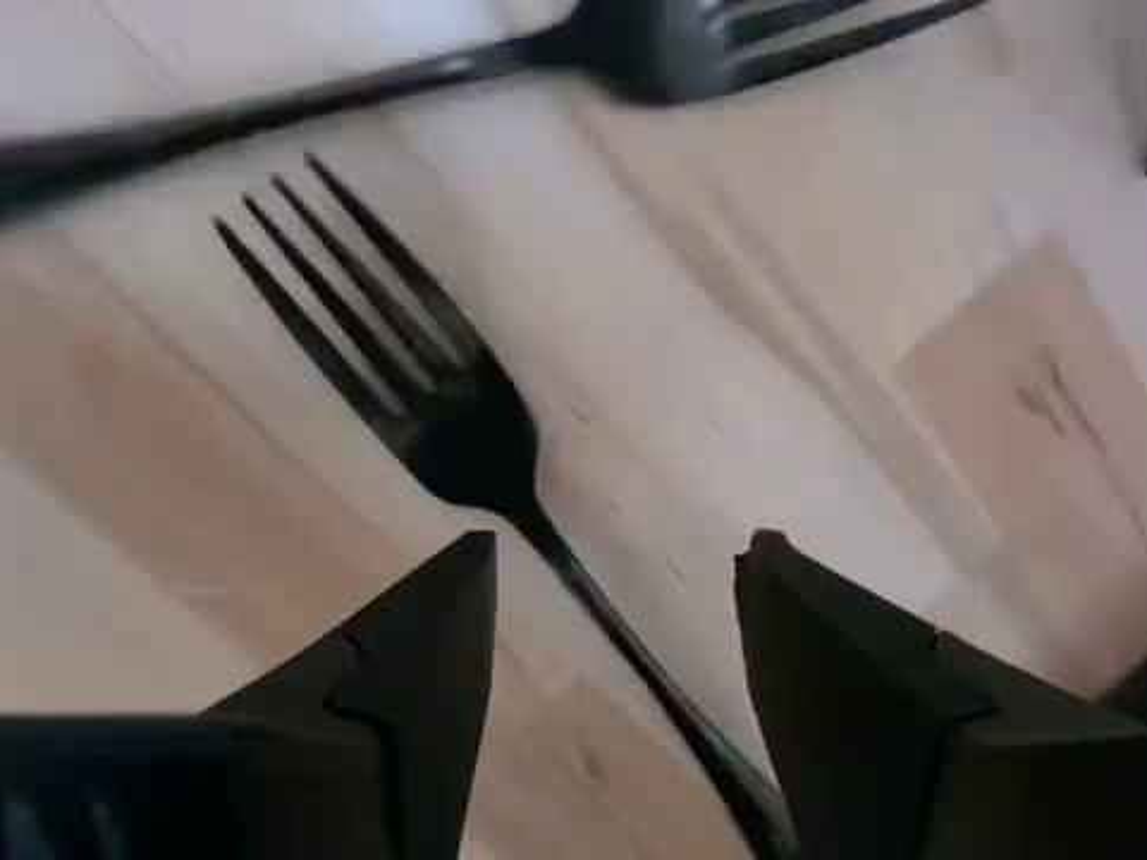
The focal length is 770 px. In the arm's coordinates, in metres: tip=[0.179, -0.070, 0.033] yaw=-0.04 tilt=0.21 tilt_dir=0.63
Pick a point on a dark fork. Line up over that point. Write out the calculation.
Dark fork: at (445, 414)
Spot straight below the gripper: (557, 479)
Gap right in the image ≈ -0.022 m
Gap up in the image ≈ 0.014 m
Image right, in the arm's axes = (cos(yaw), sin(yaw)) = (cos(-0.04), sin(-0.04)) = (0.999, -0.040)
Image up, in the arm's axes = (-sin(yaw), cos(yaw)) = (0.040, 0.999)
Move = gap right * image right + gap up * image up = -0.022 * (0.999, -0.040) + 0.014 * (0.040, 0.999) = (-0.021, 0.015) m
New position = tip + move = (0.179, -0.070) + (-0.021, 0.015) = (0.158, -0.055) m
Length of the move = sqrt((-0.021)^2 + 0.015^2) = 0.026 m
Lined up before moving (within 0.02 m)? 0.026 >= 0.02, so no
